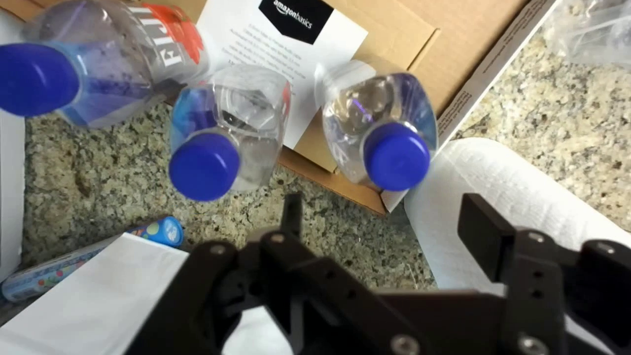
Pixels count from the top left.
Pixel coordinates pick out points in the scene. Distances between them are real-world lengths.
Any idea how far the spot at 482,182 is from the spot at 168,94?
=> 24.4 cm
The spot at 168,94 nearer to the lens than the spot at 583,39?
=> yes
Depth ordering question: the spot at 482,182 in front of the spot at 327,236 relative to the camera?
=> yes
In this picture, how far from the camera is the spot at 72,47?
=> 17.1 cm
